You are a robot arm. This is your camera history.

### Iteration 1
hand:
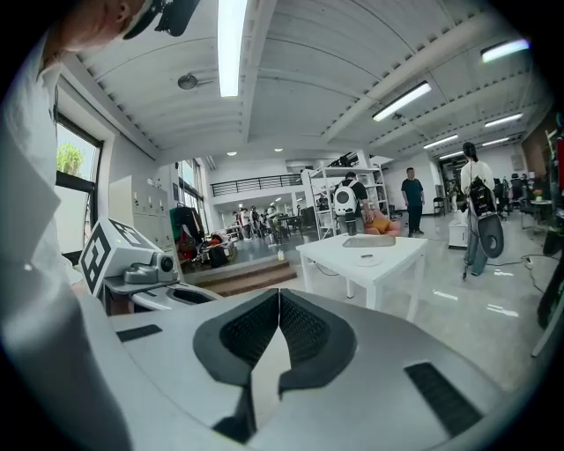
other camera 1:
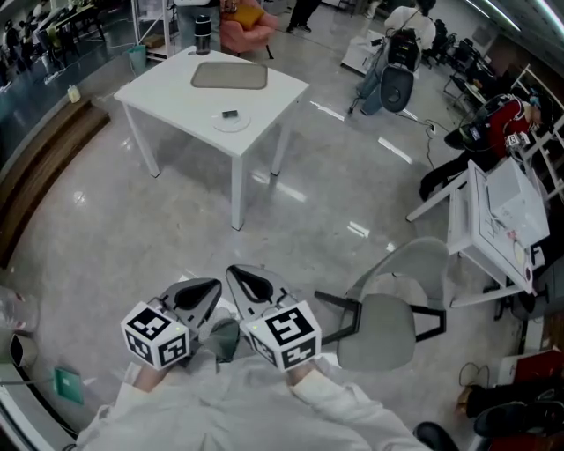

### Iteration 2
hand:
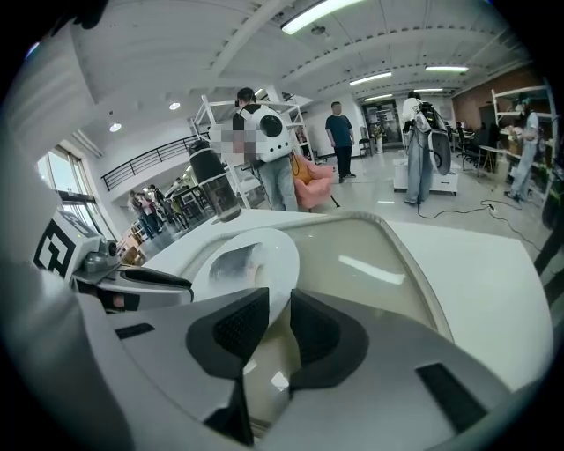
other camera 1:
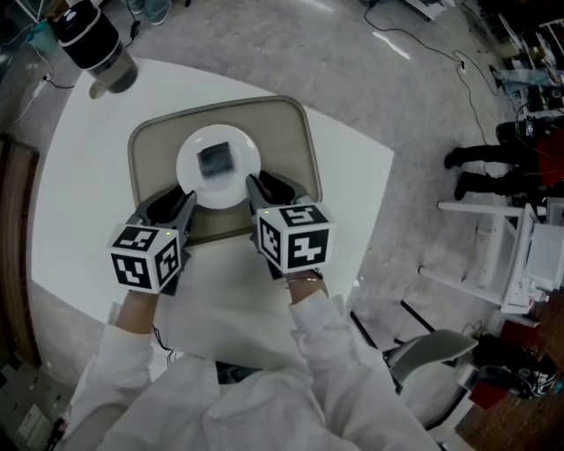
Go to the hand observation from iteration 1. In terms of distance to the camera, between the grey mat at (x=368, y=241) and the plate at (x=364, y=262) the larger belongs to the grey mat.
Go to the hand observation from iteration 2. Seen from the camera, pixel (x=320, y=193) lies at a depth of 1.5 metres.
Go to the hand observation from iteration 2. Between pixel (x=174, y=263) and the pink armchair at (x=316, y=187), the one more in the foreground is pixel (x=174, y=263).
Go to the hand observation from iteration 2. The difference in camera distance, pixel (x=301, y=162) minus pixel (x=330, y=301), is 1.7 metres.
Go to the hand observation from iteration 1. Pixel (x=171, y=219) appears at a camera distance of 2.5 metres.
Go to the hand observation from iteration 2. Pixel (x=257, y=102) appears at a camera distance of 1.7 metres.
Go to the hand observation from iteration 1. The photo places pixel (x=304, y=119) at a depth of 2.3 metres.
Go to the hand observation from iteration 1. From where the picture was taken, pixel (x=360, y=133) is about 3.0 metres away.
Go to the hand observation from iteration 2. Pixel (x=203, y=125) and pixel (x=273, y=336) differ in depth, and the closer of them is pixel (x=273, y=336).
